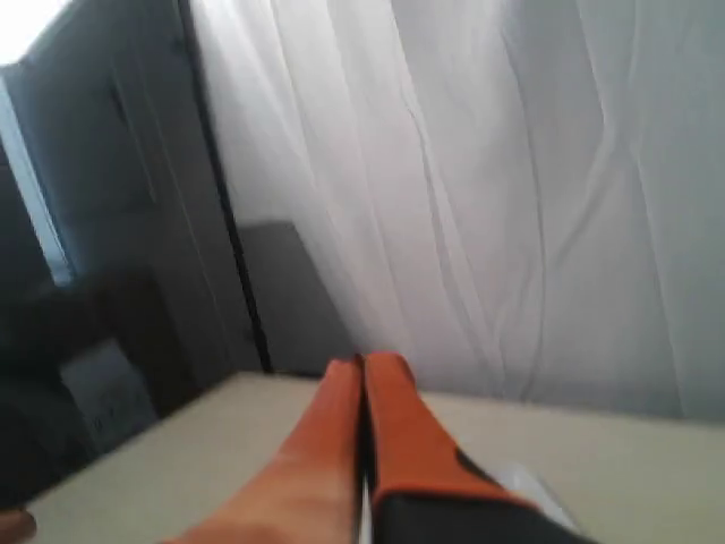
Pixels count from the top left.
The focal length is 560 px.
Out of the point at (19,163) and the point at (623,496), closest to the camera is the point at (623,496).
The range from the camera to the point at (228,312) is 1287 mm.
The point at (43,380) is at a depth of 1423 mm.
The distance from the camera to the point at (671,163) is 637 mm.
